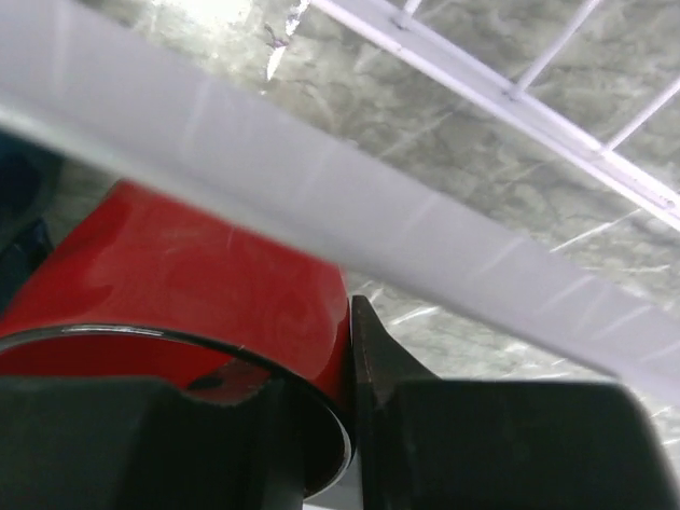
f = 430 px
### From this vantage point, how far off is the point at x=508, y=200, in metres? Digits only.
0.155

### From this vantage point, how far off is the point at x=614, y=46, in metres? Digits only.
0.119

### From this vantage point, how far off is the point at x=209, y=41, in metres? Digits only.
0.121

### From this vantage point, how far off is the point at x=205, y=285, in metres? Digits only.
0.092

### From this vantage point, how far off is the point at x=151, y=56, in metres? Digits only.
0.123

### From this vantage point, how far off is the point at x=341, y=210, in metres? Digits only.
0.142

